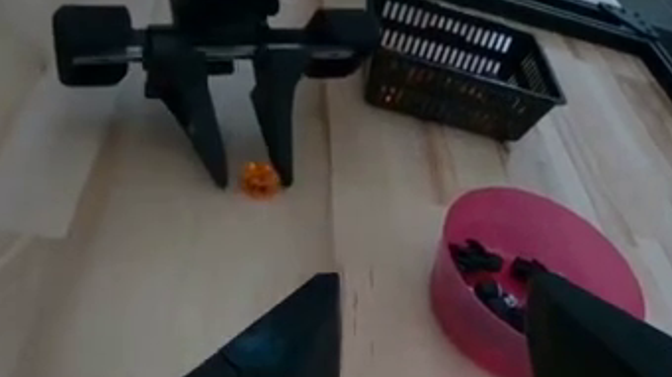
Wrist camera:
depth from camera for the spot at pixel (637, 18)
Around 0.783 m.

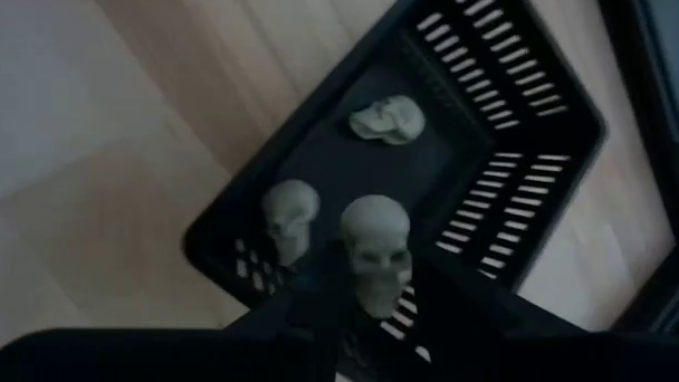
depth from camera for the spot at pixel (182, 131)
Around 0.148 m.

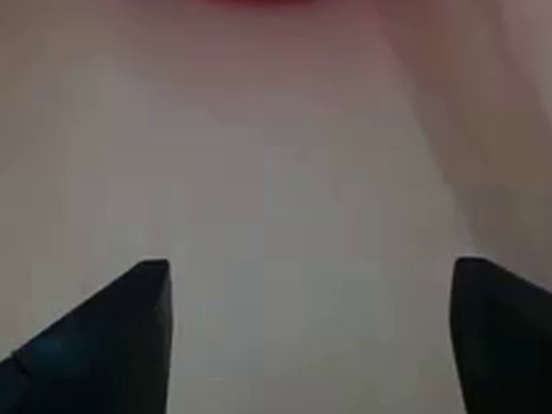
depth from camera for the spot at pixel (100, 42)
Around 0.183 m.

